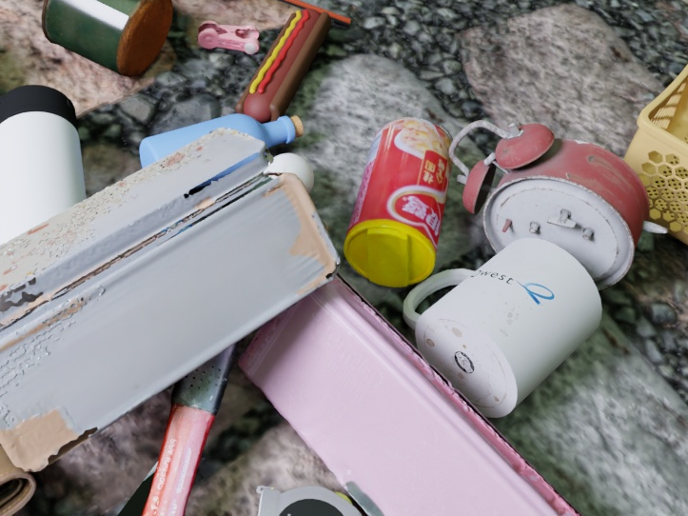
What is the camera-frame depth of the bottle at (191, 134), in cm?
69.0
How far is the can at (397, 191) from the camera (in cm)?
66.7
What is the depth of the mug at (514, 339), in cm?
60.8
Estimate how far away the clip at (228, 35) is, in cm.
80.3
